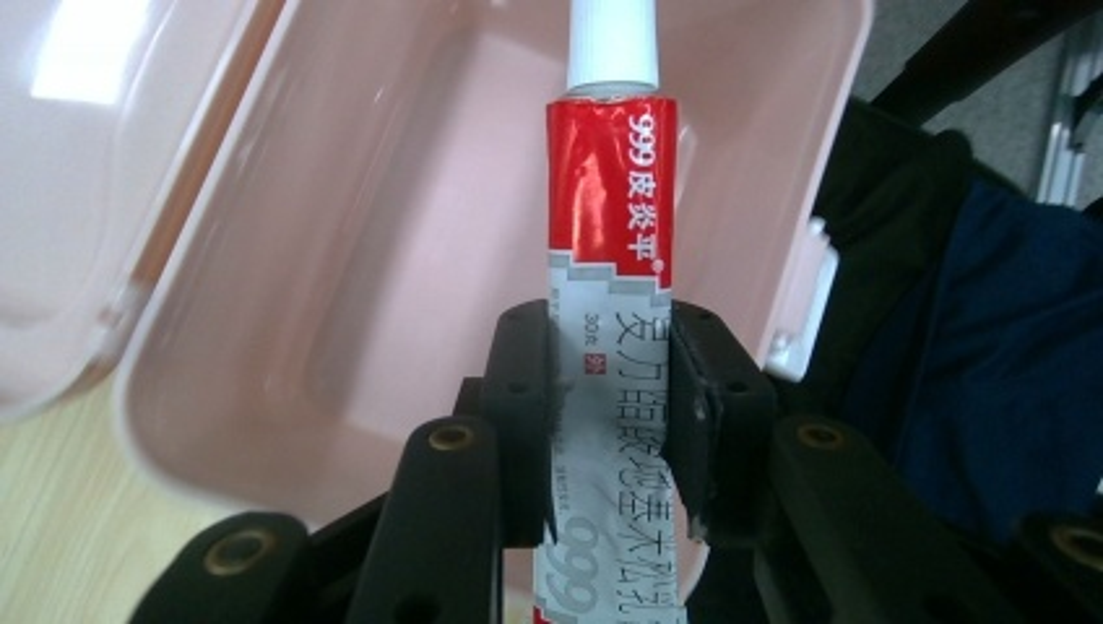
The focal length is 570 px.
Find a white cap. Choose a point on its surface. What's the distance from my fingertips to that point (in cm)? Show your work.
Where the fingertips would meet: pixel (599, 349), depth ≈ 11.4 cm
White cap: pixel (615, 58), depth ≈ 9.3 cm
Forward = object depth - fingertip depth = 9.3 - 11.4 = -2.1 cm
Right of the fingertips ≈ 0.1 cm
Down from the fingertips ≈ -4.9 cm
Distance = √(forward² + right² + down²) = √((-2.1)² + 0.1² + (-4.9)²) = 5.3 cm
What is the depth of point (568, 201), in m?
0.095
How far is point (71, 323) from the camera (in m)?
0.246
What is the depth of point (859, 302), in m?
0.366
